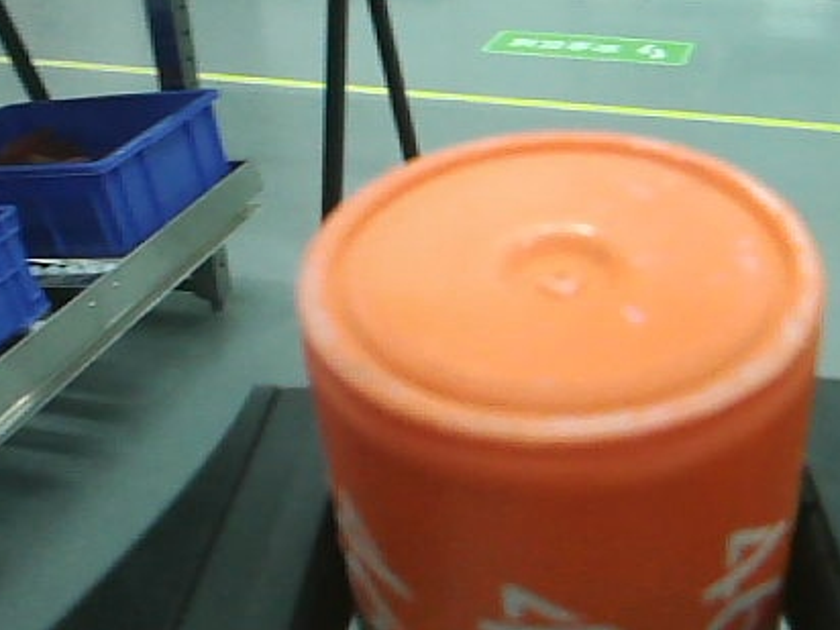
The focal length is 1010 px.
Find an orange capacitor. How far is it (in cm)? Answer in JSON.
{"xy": [559, 392], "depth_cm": 7.5}
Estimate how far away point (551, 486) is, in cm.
7.4
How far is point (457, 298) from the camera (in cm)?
8.3
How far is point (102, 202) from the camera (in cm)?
154.2
